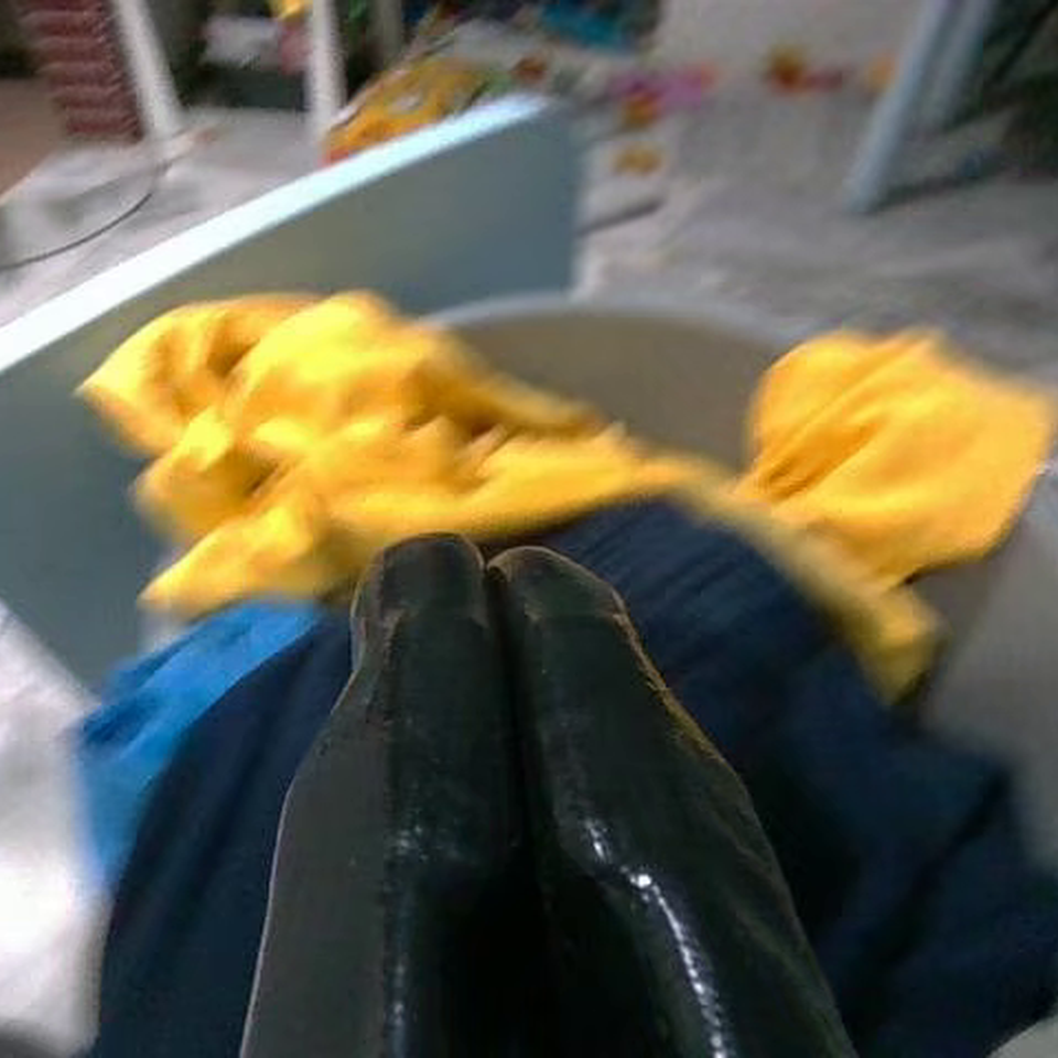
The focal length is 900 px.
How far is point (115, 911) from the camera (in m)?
0.178
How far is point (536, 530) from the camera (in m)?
0.243
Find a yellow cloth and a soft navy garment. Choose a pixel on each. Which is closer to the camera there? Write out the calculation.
Yellow cloth: at (314, 430), depth ≈ 27.1 cm
Soft navy garment: at (935, 924), depth ≈ 18.8 cm
Depths: 18.8 < 27.1
Closer: soft navy garment
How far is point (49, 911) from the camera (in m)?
0.800
